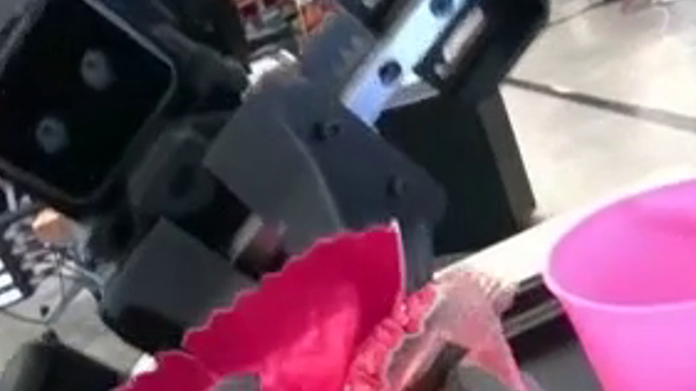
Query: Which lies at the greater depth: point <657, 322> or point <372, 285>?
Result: point <657, 322>
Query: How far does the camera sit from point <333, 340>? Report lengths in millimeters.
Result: 106 millimeters
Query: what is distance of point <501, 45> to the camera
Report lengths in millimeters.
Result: 219 millimeters
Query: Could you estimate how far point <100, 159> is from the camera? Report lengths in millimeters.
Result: 195 millimeters
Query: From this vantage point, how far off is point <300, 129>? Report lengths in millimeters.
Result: 176 millimeters
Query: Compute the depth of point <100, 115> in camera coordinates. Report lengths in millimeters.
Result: 191 millimeters
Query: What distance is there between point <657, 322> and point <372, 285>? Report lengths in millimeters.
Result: 323 millimeters
